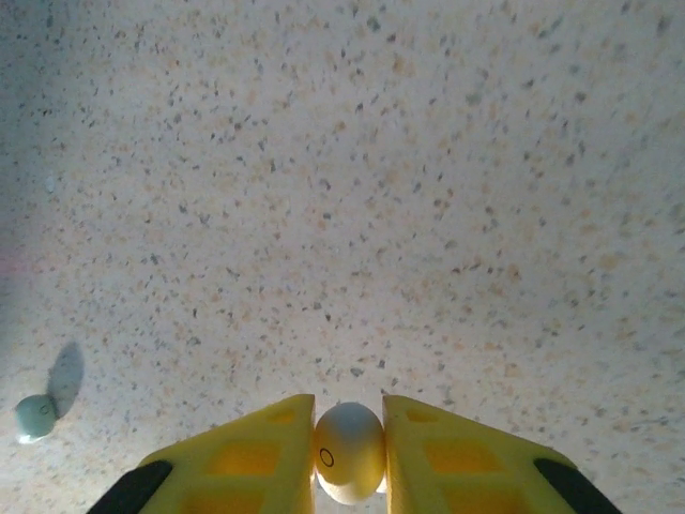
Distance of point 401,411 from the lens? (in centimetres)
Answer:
Looks like 8.0 cm.
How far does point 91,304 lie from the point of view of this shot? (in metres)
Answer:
The camera is 0.194 m from point 91,304.
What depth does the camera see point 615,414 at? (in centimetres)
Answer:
Maybe 11.6 cm.
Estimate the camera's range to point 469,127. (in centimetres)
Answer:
About 12.3 cm.
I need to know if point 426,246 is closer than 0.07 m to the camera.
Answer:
Nope
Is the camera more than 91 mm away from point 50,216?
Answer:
Yep
